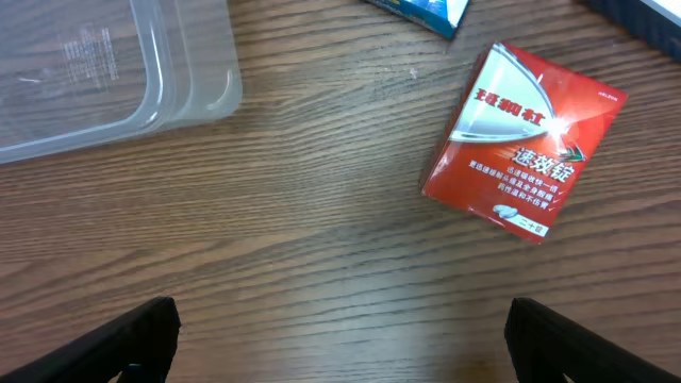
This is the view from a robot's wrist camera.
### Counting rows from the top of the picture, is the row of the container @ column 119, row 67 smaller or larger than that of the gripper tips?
smaller

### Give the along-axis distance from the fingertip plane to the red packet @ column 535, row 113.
105 millimetres

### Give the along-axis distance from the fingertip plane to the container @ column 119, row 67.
186 millimetres

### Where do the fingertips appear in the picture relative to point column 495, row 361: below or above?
above

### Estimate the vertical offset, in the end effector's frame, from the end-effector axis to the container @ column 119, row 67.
up: 49 millimetres

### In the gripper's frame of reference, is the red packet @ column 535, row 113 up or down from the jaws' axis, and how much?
up: 34 millimetres

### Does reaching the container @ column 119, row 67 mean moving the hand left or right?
left

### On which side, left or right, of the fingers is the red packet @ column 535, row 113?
right

